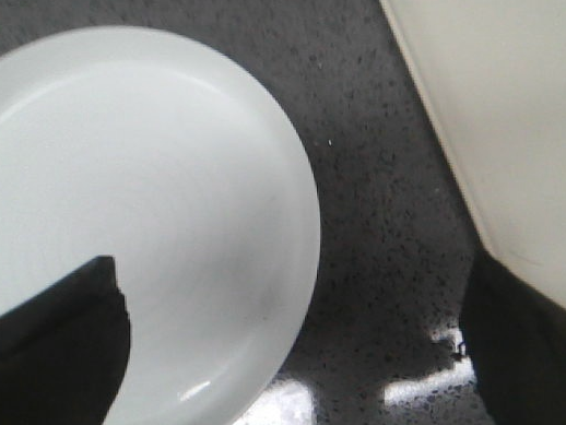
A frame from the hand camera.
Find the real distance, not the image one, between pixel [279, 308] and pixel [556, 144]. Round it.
About 5 inches, straight-line.
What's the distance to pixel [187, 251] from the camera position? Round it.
It's roughly 9 inches from the lens.
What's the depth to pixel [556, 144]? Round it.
Looks like 9 inches.
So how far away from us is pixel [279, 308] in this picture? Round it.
It's roughly 9 inches from the lens.
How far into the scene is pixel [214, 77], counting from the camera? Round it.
About 9 inches.
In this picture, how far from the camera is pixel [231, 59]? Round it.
About 10 inches from the camera.
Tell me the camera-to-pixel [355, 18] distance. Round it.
I'd say 10 inches.
